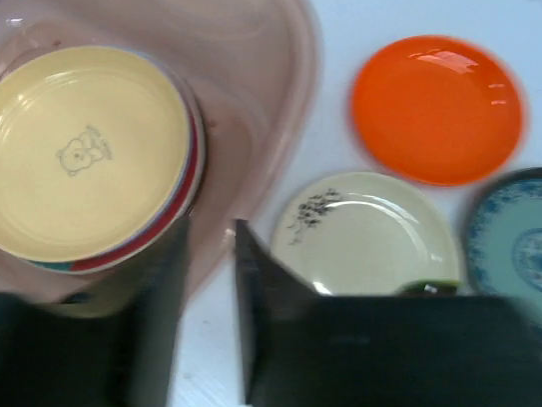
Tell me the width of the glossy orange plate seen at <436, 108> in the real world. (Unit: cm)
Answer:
15.4
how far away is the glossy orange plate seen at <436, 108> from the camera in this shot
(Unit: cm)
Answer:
36.7
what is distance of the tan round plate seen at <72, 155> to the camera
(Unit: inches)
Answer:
13.2
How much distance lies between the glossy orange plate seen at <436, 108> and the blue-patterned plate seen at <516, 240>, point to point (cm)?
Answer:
13.4
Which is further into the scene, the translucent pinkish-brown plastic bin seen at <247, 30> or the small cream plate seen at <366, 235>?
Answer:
small cream plate
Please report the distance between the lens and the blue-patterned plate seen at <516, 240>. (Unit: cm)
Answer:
32.8
